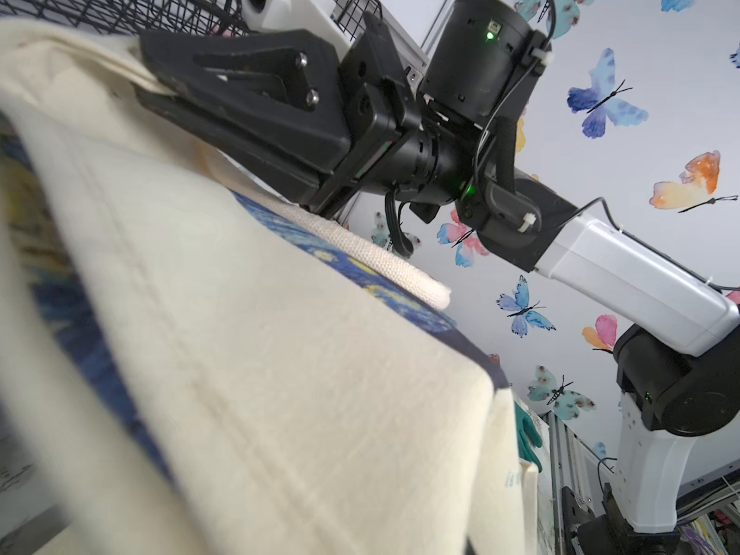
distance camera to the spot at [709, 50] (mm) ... 466
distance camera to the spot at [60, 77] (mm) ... 95
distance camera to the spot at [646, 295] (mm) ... 228
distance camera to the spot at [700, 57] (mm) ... 473
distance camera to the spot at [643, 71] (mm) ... 511
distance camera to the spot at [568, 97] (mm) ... 569
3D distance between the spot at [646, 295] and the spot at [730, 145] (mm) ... 513
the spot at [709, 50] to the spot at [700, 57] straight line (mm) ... 13
